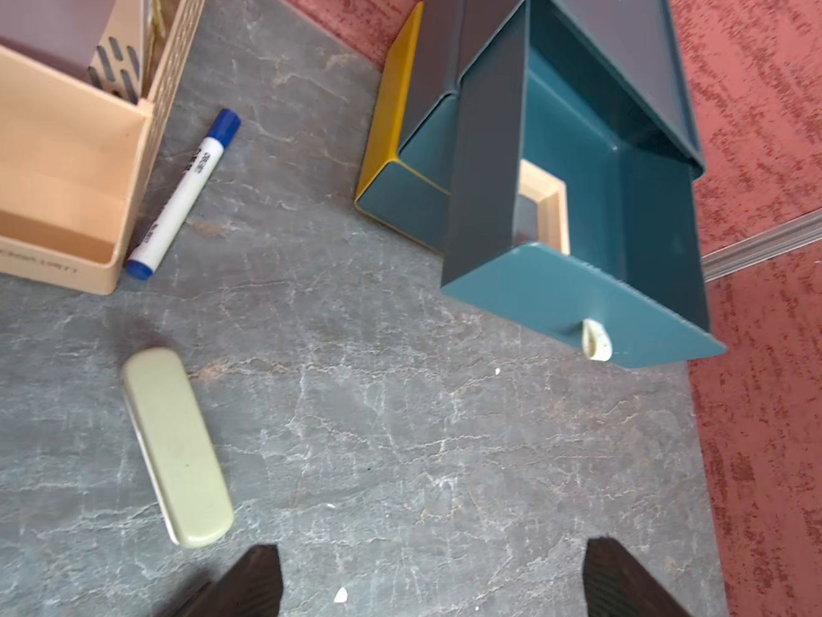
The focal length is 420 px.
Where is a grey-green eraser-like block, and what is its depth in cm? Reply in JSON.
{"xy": [162, 406], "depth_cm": 22.7}
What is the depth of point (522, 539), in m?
0.401
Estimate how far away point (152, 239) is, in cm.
26.9
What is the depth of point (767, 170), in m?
0.601
